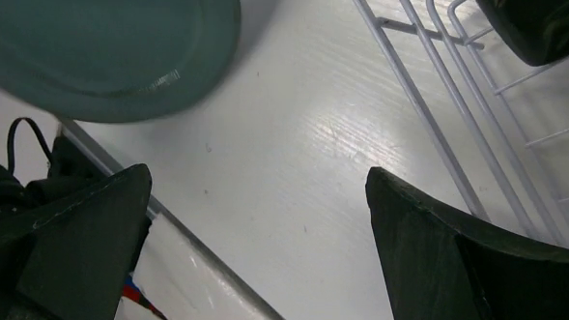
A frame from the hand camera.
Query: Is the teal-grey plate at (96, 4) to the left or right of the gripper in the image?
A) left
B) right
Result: A) left
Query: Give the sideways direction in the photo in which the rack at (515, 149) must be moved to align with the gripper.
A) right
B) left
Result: B) left
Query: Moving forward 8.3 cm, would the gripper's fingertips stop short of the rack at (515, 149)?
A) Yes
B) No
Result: B) No
